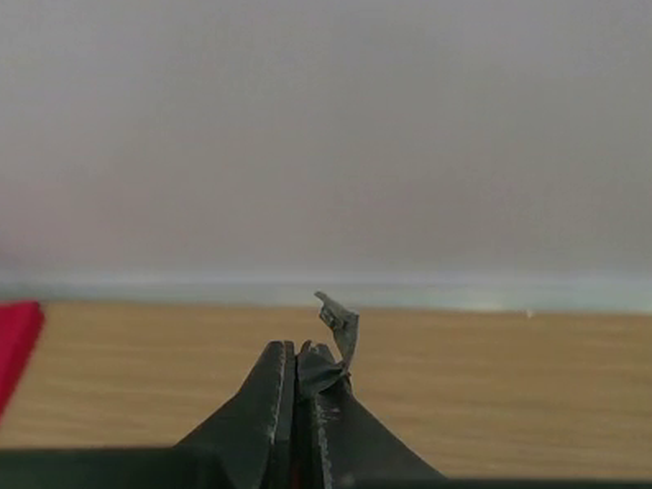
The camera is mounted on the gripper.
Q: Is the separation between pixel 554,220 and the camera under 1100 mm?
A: Yes.
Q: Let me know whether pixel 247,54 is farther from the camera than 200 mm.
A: Yes.
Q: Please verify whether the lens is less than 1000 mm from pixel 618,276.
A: Yes.
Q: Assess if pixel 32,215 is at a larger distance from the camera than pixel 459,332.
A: Yes.
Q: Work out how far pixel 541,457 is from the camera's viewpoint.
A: The distance between the camera and pixel 541,457 comes out to 518 mm.
